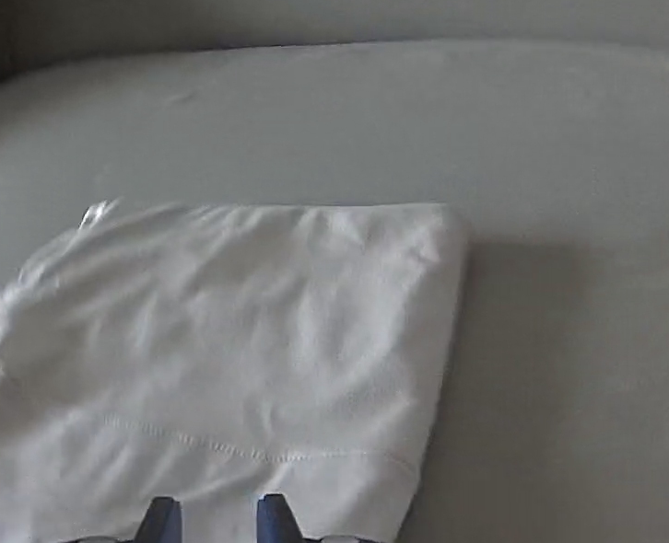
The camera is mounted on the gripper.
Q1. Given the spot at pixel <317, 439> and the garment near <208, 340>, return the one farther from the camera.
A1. The more distant is the garment near <208, 340>.

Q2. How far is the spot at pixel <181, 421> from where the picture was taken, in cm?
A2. Approximately 24.7 cm.

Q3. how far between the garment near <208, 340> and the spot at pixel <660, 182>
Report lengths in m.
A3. Roughly 0.256 m in a straight line.

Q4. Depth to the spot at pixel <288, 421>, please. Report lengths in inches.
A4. Its depth is about 9.6 in.

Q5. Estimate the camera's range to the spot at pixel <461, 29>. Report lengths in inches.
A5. Maybe 22.1 in.

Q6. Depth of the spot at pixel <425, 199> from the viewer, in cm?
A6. 36.7 cm from the camera.

